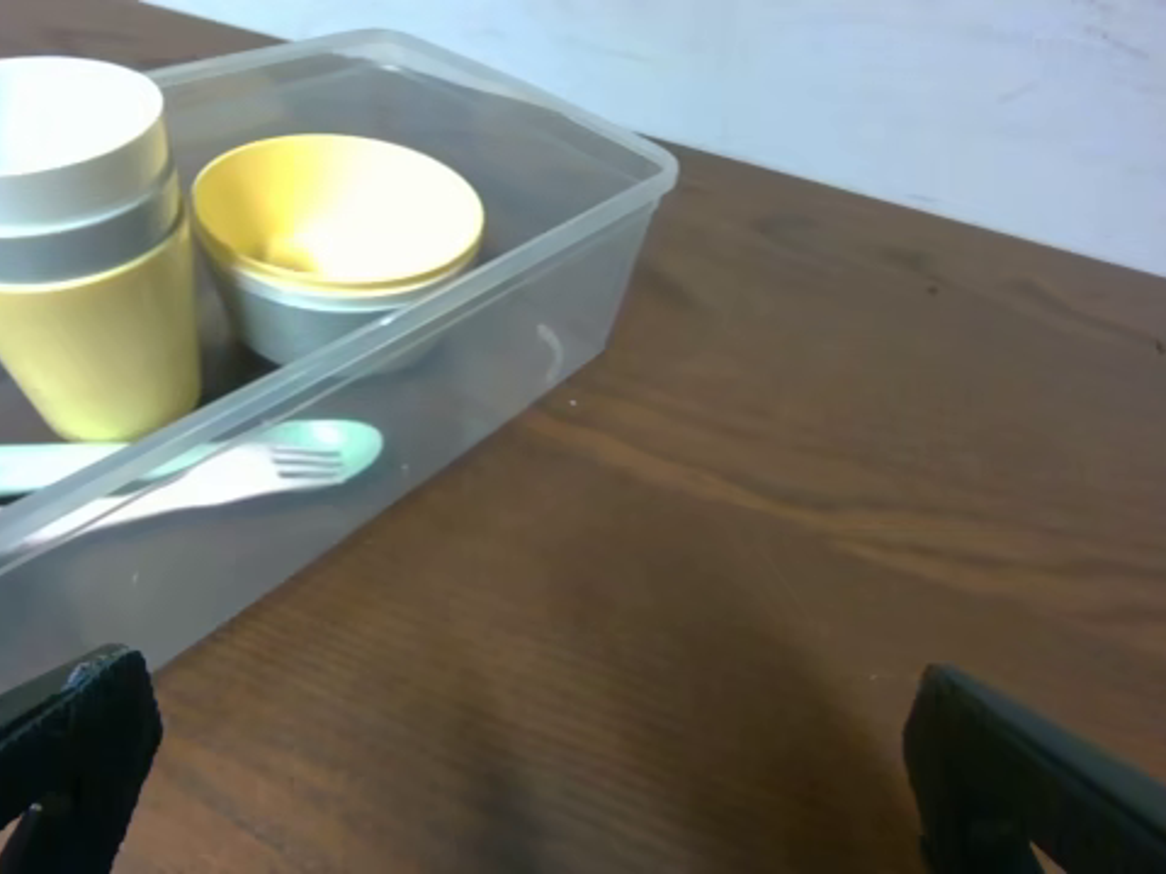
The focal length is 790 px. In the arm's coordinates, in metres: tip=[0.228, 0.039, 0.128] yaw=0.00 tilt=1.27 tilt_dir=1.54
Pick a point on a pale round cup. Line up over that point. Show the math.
Pale round cup: pixel (18, 142)
Going straight down, the gripper lands: below the image
Offset right in the image: about -0.149 m
Offset up in the image: about 0.181 m
Image right, in the arm's axes = (cos(yaw), sin(yaw)) = (cos(0.00), sin(0.00)) = (1.000, 0.000)
Image up, in the arm's axes = (-sin(yaw), cos(yaw)) = (0.000, 1.000)
Move = offset right * image right + offset up * image up = -0.149 * (1.000, 0.000) + 0.181 * (0.000, 1.000) = (-0.149, 0.181) m
Goal = tip + move = (0.228, 0.039) + (-0.149, 0.181) = (0.079, 0.220) m
Length of the move = sqrt((-0.149)^2 + 0.181^2) = 0.234 m
Lined up before the move (within 0.02 m)? 0.234 >= 0.02, so no
